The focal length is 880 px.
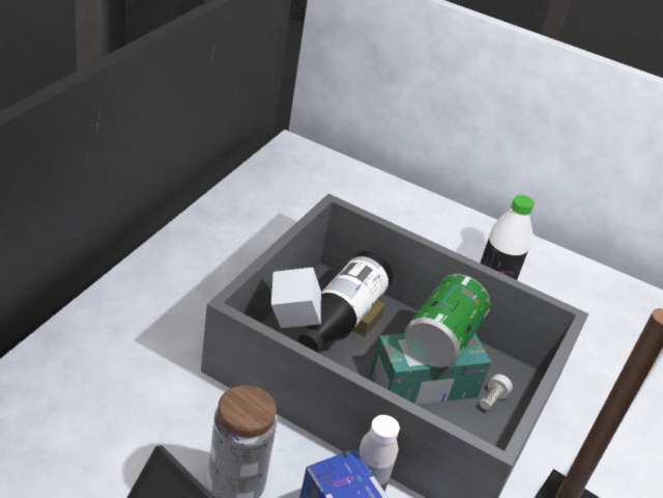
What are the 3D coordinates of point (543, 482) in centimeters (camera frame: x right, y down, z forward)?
(26.1, 28.8, 108.9)

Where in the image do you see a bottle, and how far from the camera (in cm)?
[348,299], 115.8 cm

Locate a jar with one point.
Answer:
[241, 443]

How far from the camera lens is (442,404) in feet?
3.804

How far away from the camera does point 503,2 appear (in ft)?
7.079

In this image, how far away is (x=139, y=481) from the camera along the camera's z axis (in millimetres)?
819

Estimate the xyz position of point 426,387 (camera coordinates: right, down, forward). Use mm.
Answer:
(121, 177, 1132)

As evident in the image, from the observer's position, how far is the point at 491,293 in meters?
1.210

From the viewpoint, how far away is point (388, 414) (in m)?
1.004

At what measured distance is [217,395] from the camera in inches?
43.90

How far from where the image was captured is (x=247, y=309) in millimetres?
1154

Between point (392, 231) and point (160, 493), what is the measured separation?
55.7cm

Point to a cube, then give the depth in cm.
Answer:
[296, 298], 109.7 cm

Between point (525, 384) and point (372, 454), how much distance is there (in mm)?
328

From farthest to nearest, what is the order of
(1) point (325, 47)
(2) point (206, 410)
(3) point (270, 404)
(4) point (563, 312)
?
(1) point (325, 47) → (4) point (563, 312) → (2) point (206, 410) → (3) point (270, 404)

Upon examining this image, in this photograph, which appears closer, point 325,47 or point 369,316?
point 369,316

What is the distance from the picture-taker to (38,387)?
3.549ft

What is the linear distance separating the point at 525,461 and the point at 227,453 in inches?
15.67

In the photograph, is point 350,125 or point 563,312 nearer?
point 563,312

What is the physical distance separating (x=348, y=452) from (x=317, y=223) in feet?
1.236

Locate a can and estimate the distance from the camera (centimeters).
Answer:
[448, 321], 107.2 centimeters
